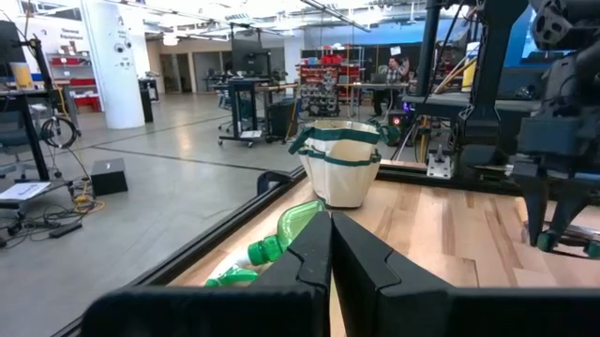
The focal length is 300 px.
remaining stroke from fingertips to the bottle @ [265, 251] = 9.4 inches
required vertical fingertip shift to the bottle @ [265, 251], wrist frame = down 7.0 inches
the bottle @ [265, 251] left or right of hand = left
